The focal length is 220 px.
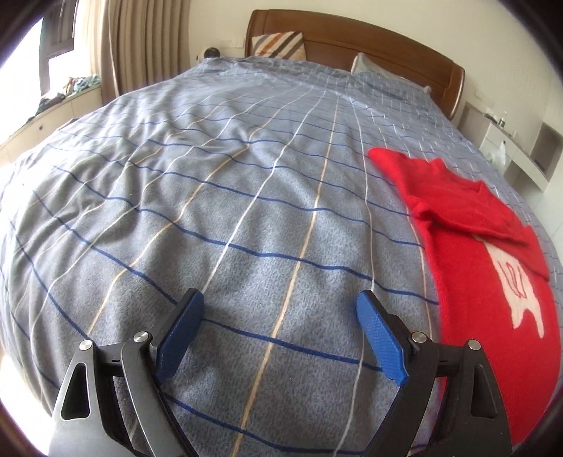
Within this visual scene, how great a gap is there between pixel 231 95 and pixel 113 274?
0.411m

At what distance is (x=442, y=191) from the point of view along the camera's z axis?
221mm

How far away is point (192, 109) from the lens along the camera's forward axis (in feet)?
0.994

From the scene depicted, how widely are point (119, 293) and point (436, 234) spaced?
244mm

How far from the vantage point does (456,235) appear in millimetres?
166

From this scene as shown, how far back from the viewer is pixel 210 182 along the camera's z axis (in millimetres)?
178

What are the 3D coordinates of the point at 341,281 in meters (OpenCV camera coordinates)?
(0.037, 0.028, 0.122)

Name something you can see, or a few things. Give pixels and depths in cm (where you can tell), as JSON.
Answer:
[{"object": "red knitted sweater", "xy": [472, 295]}, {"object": "grey-blue checked bedspread", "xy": [211, 211], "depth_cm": 15.7}]

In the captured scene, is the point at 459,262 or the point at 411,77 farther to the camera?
the point at 411,77

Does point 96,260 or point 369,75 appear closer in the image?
point 96,260

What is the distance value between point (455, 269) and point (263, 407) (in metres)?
0.170

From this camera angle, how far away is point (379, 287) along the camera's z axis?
0.123 m

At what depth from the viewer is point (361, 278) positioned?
12.6 cm

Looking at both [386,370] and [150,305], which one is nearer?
[386,370]

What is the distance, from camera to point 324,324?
10.5cm

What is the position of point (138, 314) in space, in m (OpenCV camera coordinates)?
(-0.073, 0.042, 0.091)

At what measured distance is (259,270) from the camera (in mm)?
128

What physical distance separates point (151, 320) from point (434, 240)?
212 mm
